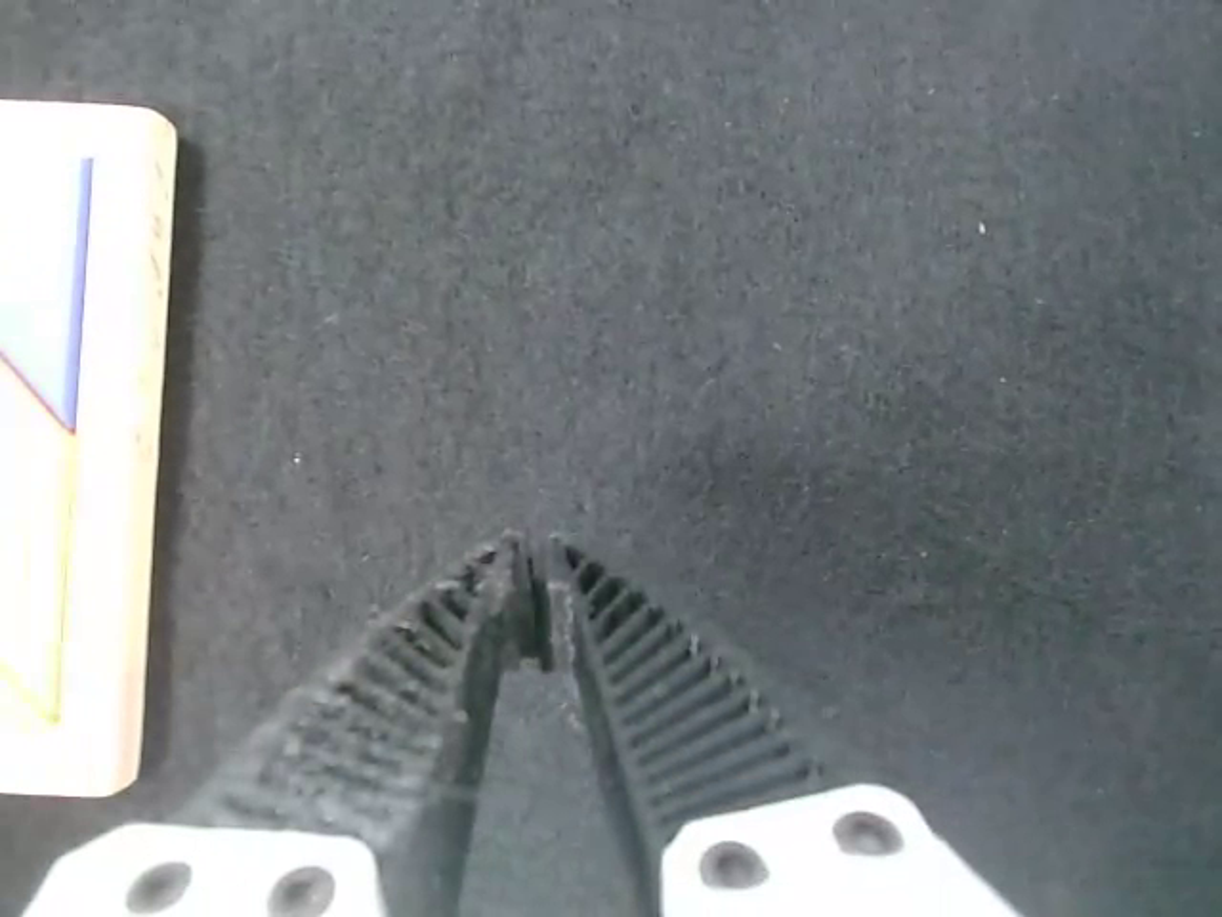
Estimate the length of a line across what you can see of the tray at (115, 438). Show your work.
True size ≈ 12.0 cm
Edges: (88, 104), (88, 795)
Apparent size = 795 - 104 = 691 px
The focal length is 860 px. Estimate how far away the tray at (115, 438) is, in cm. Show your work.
Depth = focal length · true size / apparent size = 860 · 12.0 / 691 = 14.9 cm
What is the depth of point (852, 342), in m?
0.16
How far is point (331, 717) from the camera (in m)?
0.09
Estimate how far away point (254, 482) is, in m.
0.16
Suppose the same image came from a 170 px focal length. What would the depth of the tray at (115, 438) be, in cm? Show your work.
Depth = focal length · true size / apparent size = 170 · 12.0 / 691 = 3.0 cm
